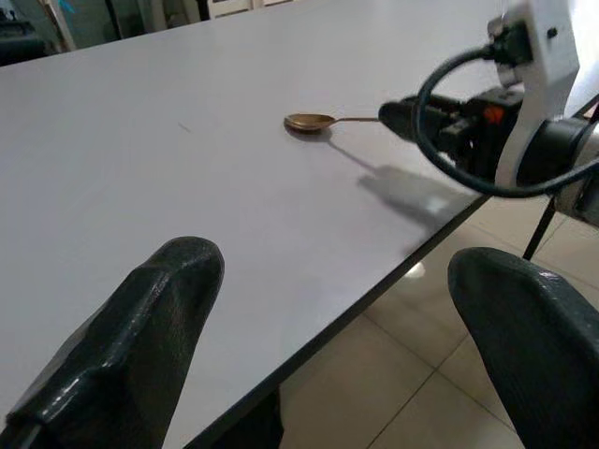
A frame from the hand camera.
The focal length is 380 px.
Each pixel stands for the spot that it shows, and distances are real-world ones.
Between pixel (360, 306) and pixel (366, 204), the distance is 0.086 m.
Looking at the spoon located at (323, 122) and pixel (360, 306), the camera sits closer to pixel (360, 306).
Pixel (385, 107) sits 0.306 m from the camera.
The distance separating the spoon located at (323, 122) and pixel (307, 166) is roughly 0.077 m.
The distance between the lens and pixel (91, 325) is 0.062 m.
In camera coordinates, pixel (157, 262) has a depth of 0.078 m.
